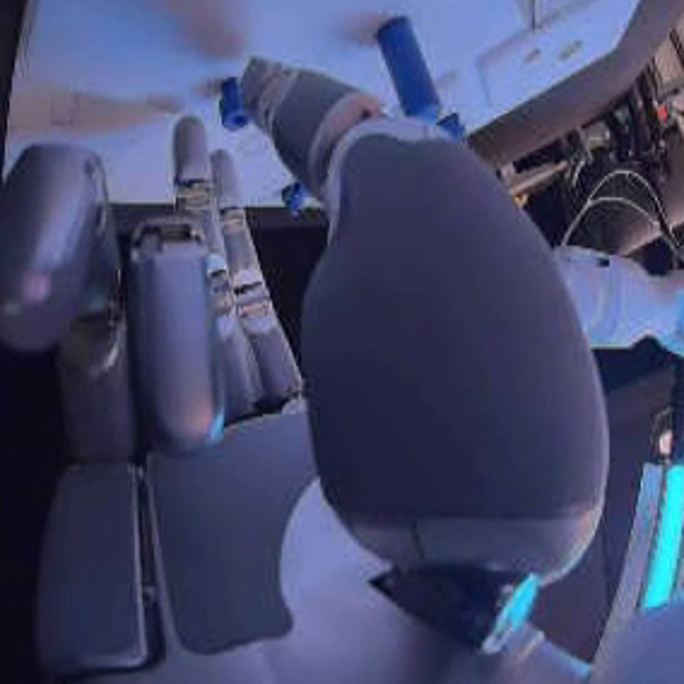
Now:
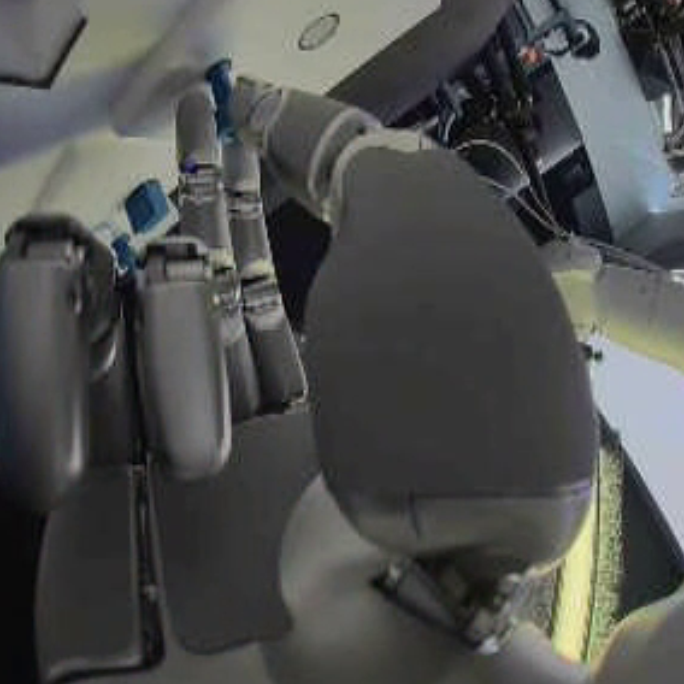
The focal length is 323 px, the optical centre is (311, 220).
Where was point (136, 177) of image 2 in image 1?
[453, 109]
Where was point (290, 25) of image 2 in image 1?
[561, 45]
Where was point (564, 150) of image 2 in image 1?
out of view
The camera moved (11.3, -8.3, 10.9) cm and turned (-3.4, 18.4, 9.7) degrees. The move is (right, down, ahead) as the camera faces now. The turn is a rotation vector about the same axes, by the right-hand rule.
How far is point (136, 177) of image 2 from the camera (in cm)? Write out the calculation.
Match in image 1: (453, 109)
Lens distortion: too large to triangulate
Depth ≈ 15.7 cm
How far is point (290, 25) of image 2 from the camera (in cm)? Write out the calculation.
Match in image 1: (561, 45)
Lens distortion: too large to triangulate
Depth ≈ 12.6 cm
